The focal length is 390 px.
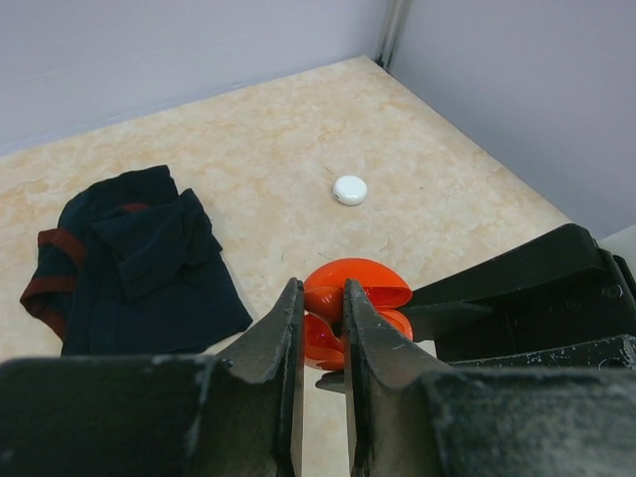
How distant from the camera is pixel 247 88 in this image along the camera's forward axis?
704 millimetres

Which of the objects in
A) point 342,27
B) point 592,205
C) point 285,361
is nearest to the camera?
point 285,361

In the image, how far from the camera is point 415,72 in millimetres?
806

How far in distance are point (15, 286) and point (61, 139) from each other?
0.805 feet

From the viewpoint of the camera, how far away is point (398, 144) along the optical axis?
0.660 m

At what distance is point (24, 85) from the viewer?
518mm

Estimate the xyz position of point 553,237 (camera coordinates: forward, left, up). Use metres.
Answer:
(0.161, -0.098, 0.000)

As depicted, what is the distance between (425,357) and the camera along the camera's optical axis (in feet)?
0.256

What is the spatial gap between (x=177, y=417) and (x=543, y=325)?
17.7 centimetres

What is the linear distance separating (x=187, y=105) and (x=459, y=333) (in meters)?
0.603

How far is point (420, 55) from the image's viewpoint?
77.9cm

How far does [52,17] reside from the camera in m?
0.481

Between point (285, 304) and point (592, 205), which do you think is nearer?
point (285, 304)

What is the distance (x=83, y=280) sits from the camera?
0.399 meters

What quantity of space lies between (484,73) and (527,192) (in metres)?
0.227

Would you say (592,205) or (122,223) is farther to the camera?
(592,205)

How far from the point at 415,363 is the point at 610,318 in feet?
0.401

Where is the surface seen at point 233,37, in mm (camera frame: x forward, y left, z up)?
(635, 136, 325)

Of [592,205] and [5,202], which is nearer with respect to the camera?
[5,202]

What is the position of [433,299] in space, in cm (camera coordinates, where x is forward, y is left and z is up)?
(17.7, -5.2, -2.8)

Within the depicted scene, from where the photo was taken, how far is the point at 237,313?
1.368 ft

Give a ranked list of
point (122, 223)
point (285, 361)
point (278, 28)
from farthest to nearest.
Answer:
point (278, 28)
point (122, 223)
point (285, 361)

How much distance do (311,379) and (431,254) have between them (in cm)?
23.6
